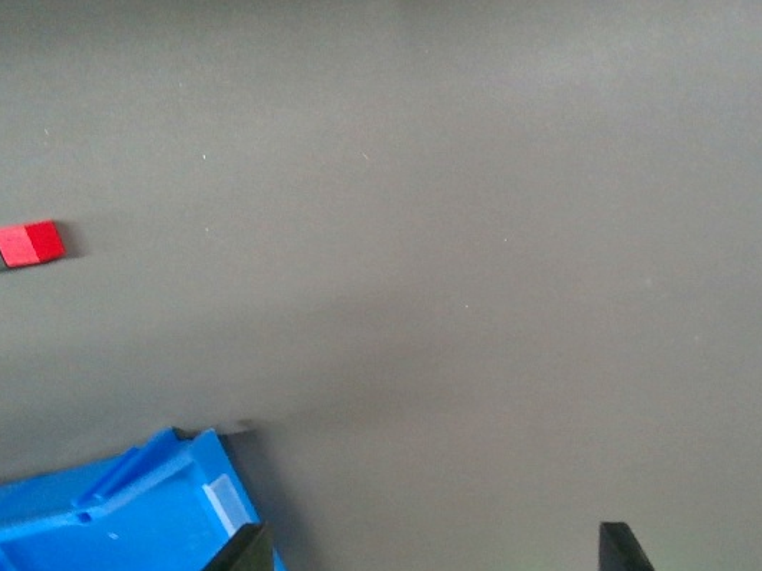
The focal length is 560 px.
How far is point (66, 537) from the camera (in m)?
0.685
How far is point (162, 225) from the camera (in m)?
0.550
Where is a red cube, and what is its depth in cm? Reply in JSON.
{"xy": [30, 244], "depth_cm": 52.6}
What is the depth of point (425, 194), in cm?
53.8
